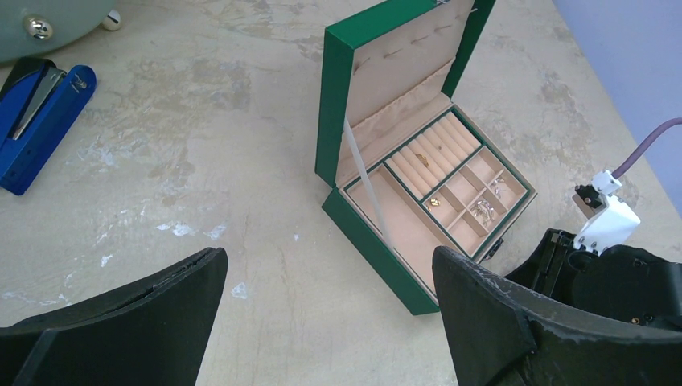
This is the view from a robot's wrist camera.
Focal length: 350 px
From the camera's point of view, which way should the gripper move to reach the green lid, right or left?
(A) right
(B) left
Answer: A
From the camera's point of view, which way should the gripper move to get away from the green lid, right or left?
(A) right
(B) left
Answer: B
